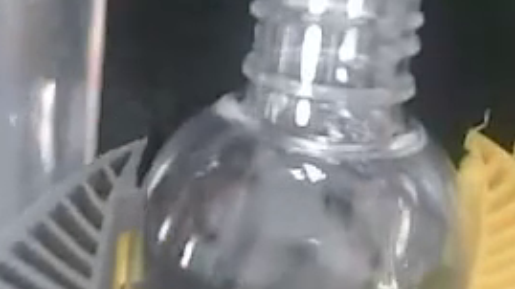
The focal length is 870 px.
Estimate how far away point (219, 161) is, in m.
0.132
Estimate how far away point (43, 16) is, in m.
0.143
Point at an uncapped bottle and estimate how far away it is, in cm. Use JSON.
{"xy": [301, 249], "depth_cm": 12.3}
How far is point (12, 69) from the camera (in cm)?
14.4
